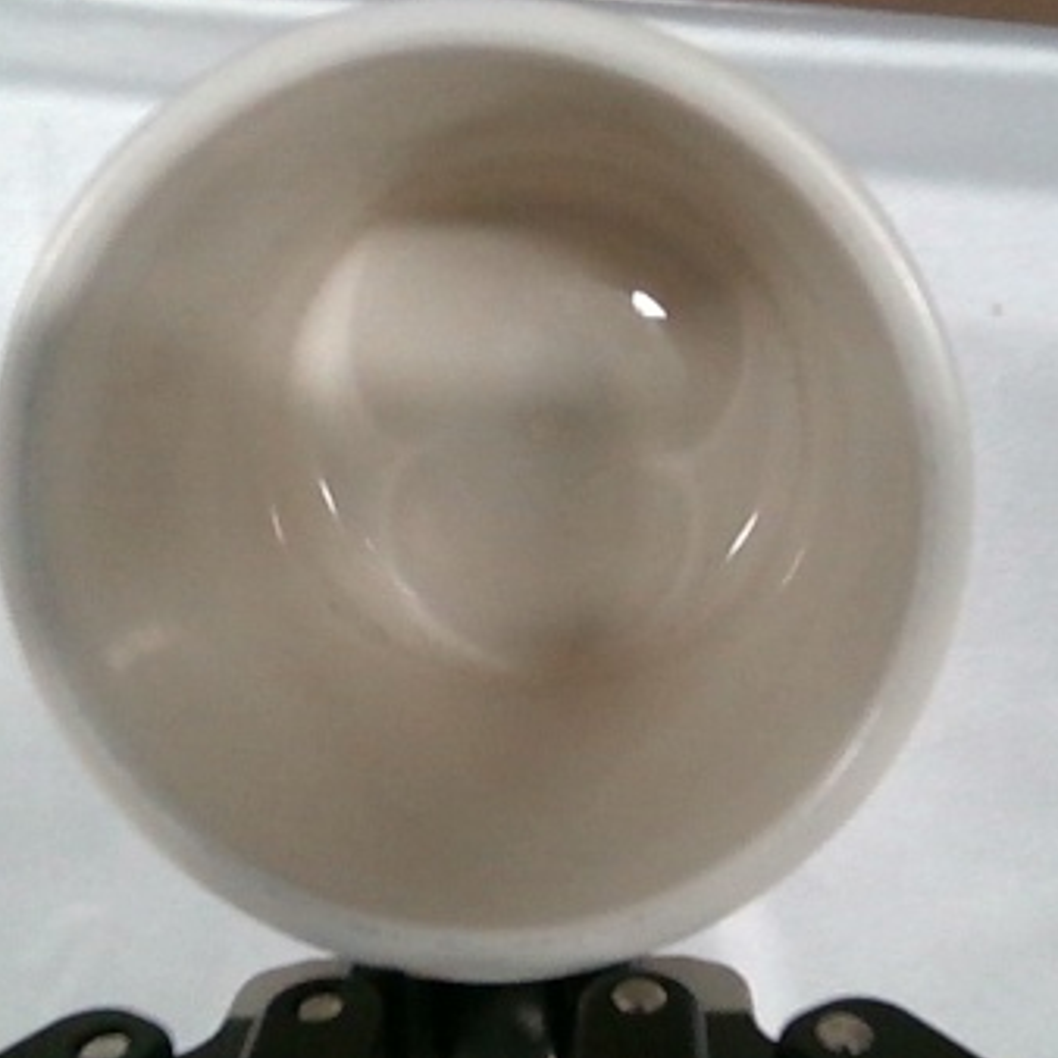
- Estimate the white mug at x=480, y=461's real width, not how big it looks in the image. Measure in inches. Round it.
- Looks like 4 inches.
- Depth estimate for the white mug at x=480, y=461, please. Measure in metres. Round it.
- Roughly 0.20 metres from the viewpoint.
